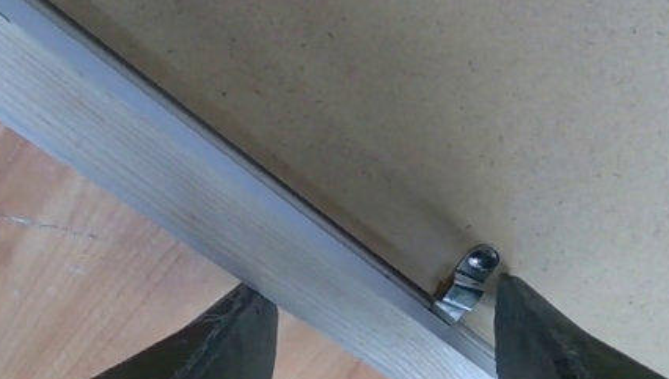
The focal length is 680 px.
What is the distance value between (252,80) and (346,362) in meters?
0.083

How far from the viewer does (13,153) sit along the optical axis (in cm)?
13.5

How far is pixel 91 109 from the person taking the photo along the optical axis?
110 millimetres

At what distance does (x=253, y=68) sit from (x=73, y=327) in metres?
0.080

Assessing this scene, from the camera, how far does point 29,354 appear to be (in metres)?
0.163

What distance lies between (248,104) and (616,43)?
0.067 meters

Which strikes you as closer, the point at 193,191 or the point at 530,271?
the point at 193,191

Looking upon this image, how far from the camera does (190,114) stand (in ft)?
0.405

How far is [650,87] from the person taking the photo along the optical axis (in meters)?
0.125

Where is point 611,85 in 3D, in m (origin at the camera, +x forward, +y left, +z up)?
(0.125, -0.052, 0.020)

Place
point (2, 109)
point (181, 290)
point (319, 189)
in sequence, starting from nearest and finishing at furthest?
1. point (2, 109)
2. point (319, 189)
3. point (181, 290)

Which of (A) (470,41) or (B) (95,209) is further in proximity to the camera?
(B) (95,209)

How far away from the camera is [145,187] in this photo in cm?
11.8

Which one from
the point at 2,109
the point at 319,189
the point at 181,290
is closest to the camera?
the point at 2,109

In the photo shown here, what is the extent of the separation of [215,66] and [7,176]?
0.051 metres

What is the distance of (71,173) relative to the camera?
138 mm

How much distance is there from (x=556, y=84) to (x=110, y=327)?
0.368 ft

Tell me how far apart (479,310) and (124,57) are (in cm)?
9.1

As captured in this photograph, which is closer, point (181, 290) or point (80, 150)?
point (80, 150)

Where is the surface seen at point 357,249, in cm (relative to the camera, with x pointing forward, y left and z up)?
(14.0, -0.5, -1.2)

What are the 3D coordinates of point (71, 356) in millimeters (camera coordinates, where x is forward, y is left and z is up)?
(164, 61, -39)

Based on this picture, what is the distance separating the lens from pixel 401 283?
0.145 m

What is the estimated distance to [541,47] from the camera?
0.393ft
